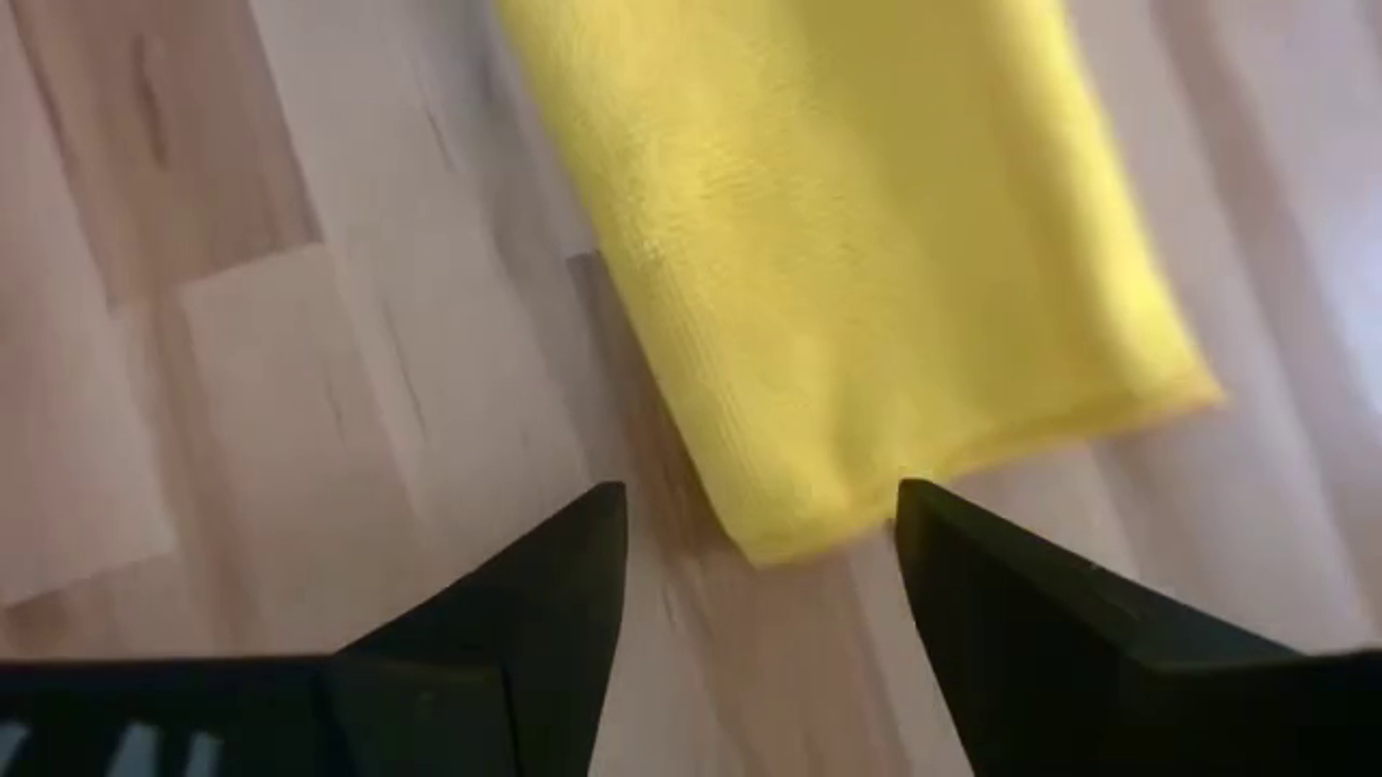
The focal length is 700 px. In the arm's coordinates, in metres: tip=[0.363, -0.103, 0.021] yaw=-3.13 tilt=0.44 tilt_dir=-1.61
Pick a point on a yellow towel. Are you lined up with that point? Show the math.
Yellow towel: pixel (843, 160)
Where the gripper would land: (754, 501)
Error right in the image ~ 0.018 m
Error up in the image ~ 0.065 m
Image right, in the arm's axes = (cos(yaw), sin(yaw)) = (cos(-3.13), sin(-3.13)) = (-1.000, -0.012)
Image up, in the arm's axes = (-sin(yaw), cos(yaw)) = (0.012, -1.000)
Move = error right * image right + error up * image up = 0.018 * (-1.000, -0.012) + 0.065 * (0.012, -1.000) = (-0.017, -0.065) m
New position = tip + move = (0.363, -0.103) + (-0.017, -0.065) = (0.346, -0.168) m
Distance to move = sqrt((-0.017)**2 + (-0.065)**2) = 0.067 m
Lined up (within 0.02 m)? 0.067 >= 0.02, so no
